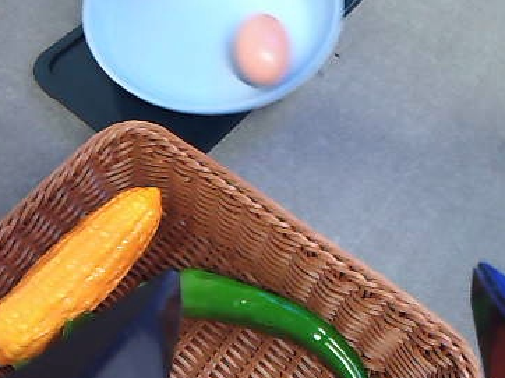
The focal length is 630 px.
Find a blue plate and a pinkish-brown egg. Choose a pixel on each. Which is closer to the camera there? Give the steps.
Blue plate: pixel (172, 6), depth: about 57.6 cm
Pinkish-brown egg: pixel (264, 48), depth: about 51.8 cm
Compare the depths: 51.8 < 57.6
Closer to the camera: pinkish-brown egg
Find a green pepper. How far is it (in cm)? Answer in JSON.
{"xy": [292, 327], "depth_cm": 40.2}
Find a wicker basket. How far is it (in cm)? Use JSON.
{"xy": [292, 243], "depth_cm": 41.0}
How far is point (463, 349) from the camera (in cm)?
37.5
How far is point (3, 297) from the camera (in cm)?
41.2
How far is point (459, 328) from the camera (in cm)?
44.1
